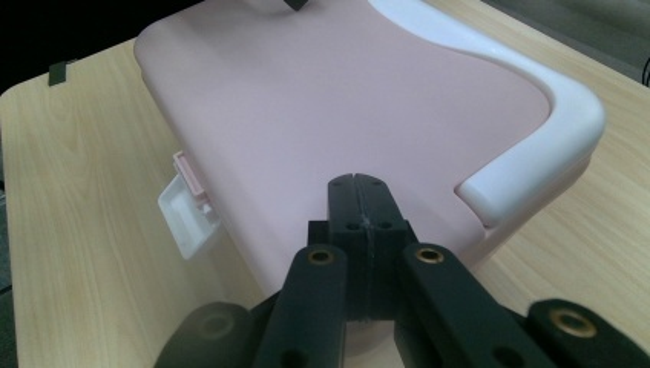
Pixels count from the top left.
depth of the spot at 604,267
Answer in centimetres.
Around 24.5 centimetres.
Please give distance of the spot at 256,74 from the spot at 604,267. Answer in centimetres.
roughly 28.0 centimetres
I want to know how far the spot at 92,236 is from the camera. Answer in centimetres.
The spot at 92,236 sits about 29.8 centimetres away.
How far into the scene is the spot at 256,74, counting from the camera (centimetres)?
16.3 centimetres or so.
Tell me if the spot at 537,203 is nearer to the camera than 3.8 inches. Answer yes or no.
no
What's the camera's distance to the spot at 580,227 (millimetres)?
About 263 millimetres.
